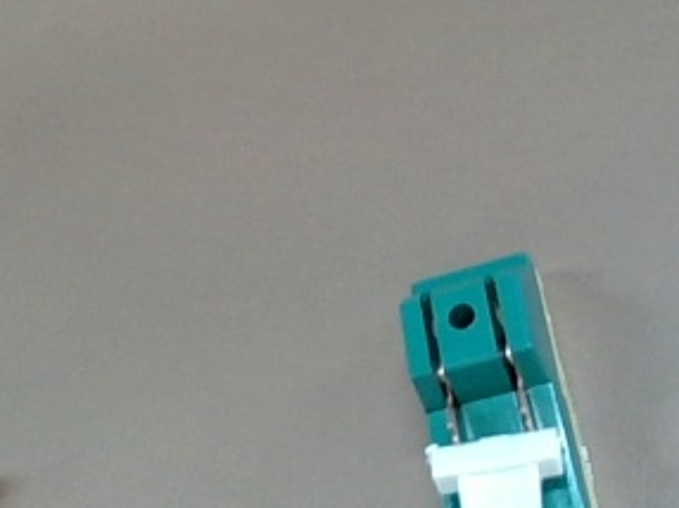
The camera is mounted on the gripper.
Question: Distance of the load switch near (497, 437) from the lens? (in meters)
Answer: 0.271

Question: How far apart are the load switch near (497, 437) and the spot at (41, 122) in real space, point to point? (in meters)
Answer: 0.324

Question: Relative to the spot at (556, 238), how far back does the spot at (41, 122) sit? (in meters)
Answer: 0.148

Question: Give me the range from the camera to the spot at (290, 24). (in meters)
Answer: 0.445

